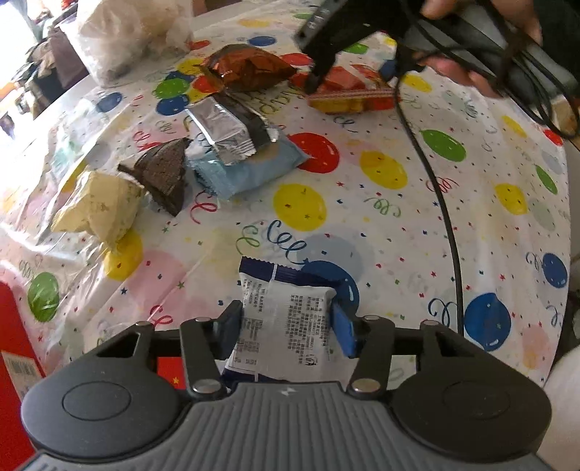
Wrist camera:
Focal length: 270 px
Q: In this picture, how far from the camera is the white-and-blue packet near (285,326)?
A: Approx. 13.6 centimeters
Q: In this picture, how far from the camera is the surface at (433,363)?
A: Approx. 6.3 centimeters
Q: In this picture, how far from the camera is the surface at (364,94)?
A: Approx. 21.8 centimeters
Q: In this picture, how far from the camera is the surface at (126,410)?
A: Approx. 4.6 centimeters
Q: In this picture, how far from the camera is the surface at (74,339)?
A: Approx. 15.2 centimeters
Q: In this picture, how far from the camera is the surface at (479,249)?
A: Approx. 18.3 centimeters
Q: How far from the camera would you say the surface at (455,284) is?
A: Approx. 17.2 centimeters
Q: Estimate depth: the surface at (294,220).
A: Approx. 19.6 centimeters
